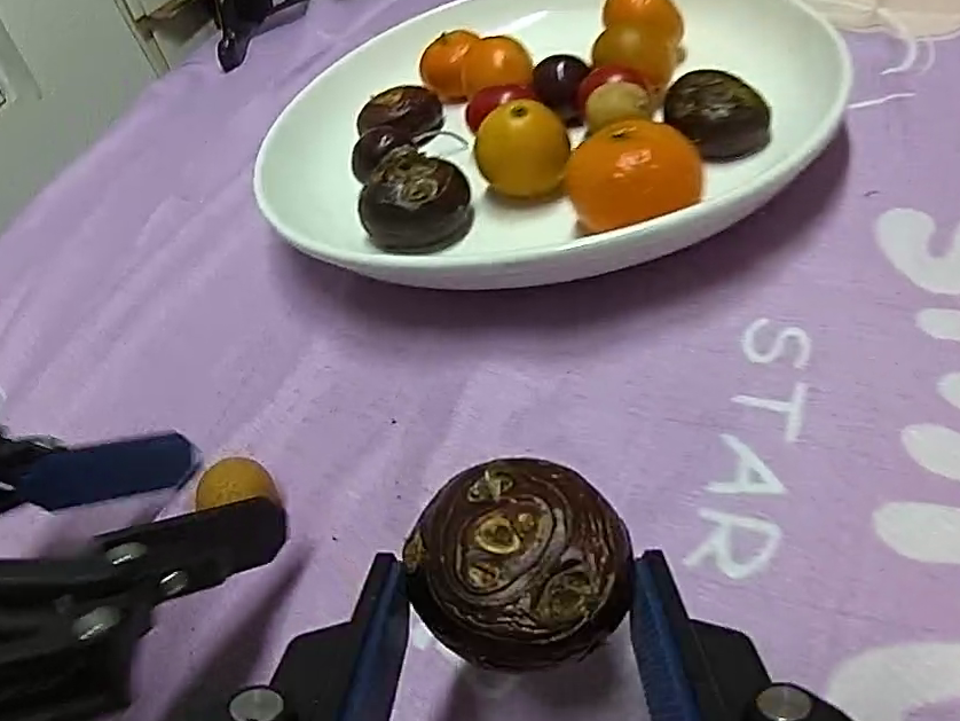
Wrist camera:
If the screen darkens row by row starting at the top, which of the tan-yellow round fruit at (524, 145) or the dark brown fruit at (518, 554) goes dark first? Answer: the tan-yellow round fruit
If a sensor reports each object's distance from the lens in meters, which reading would be higher, the orange at (632, 171) or the dark brown fruit at (518, 554)? Answer: the orange
Starting a slow downward pan at the top of the picture, which would a viewer see before the other: the dark brown fruit at (518, 554) or the orange at (632, 171)? Answer: the orange
Would the dark brown fruit at (518, 554) take up more of the picture if it were relocated to the tan-yellow round fruit at (524, 145)'s position? Answer: no
